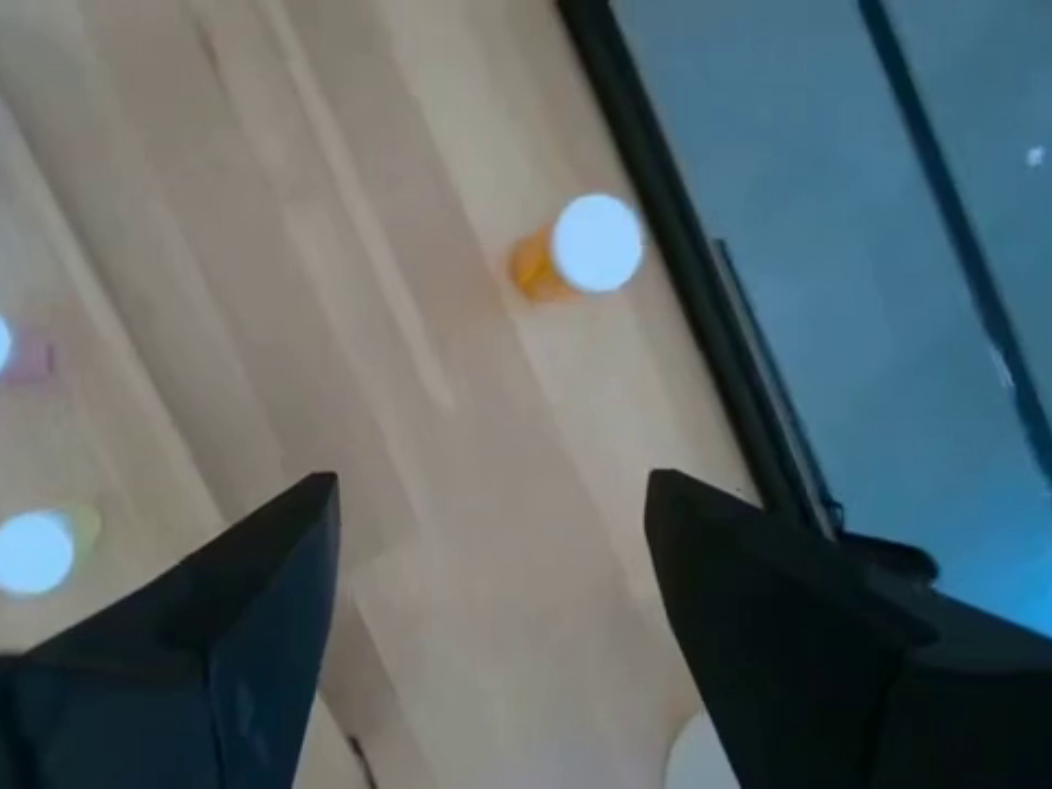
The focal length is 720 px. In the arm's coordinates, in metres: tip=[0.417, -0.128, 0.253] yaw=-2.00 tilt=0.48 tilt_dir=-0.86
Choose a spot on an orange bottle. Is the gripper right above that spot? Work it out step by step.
Orange bottle: pixel (581, 250)
Spot straight below the gripper: (331, 469)
Error right in the picture ~ 0.108 m
Error up in the picture ~ 0.102 m
Picture right, in the arm's axes = (cos(yaw), sin(yaw)) = (cos(-2.00), sin(-2.00)) = (-0.416, -0.909)
Picture up, in the arm's axes = (-sin(yaw), cos(yaw)) = (0.909, -0.416)
Move = error right * picture right + error up * picture up = 0.108 * (-0.416, -0.909) + 0.102 * (0.909, -0.416) = (0.048, -0.141) m
Target = tip + move = (0.417, -0.128) + (0.048, -0.141) = (0.465, -0.269) m
Length of the move = sqrt(0.048**2 + (-0.141)**2) = 0.149 m
Lined up (within 0.02 m)? 0.149 >= 0.02, so no
